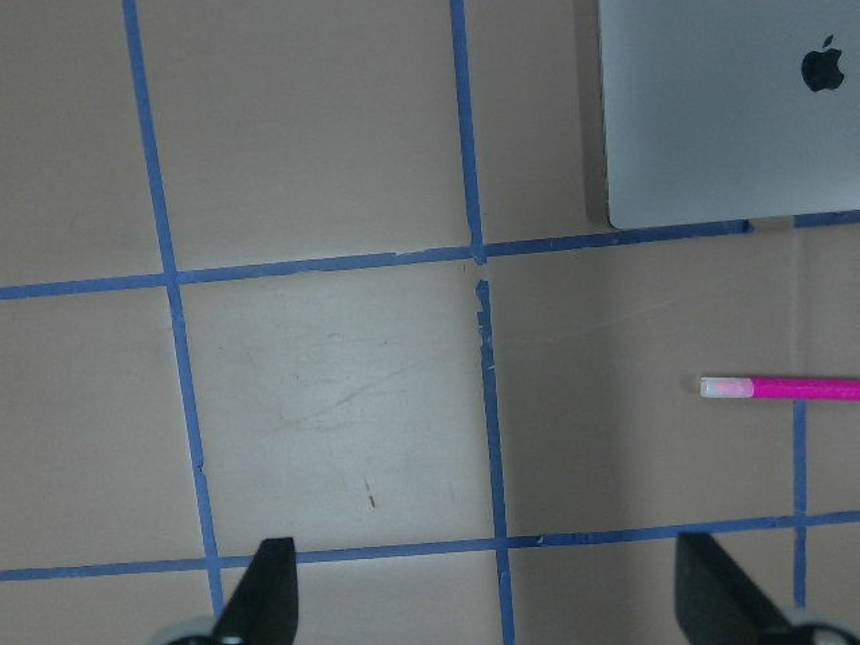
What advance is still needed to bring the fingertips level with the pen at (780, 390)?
0.320 m
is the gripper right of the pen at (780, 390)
No
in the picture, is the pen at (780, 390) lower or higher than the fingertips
Higher
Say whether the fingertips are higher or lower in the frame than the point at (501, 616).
Higher
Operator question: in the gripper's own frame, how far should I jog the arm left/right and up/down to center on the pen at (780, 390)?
0.252 m right and 0.029 m down
